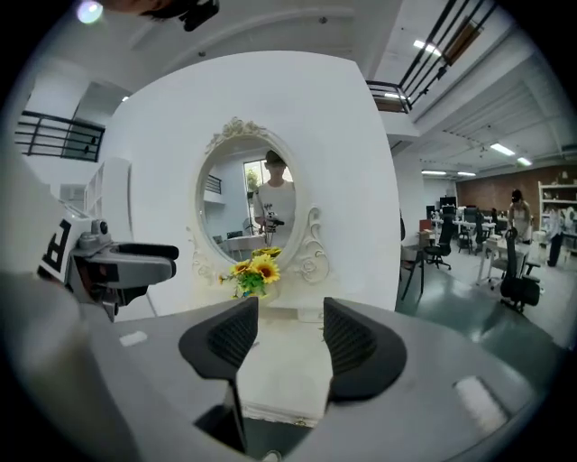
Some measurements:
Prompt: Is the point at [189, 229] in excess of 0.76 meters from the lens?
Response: No.

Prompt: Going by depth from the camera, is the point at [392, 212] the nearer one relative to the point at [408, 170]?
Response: Yes.

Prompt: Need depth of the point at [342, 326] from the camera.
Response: Its depth is about 0.079 meters.

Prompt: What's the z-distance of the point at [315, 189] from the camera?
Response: I'd say 0.515 meters.

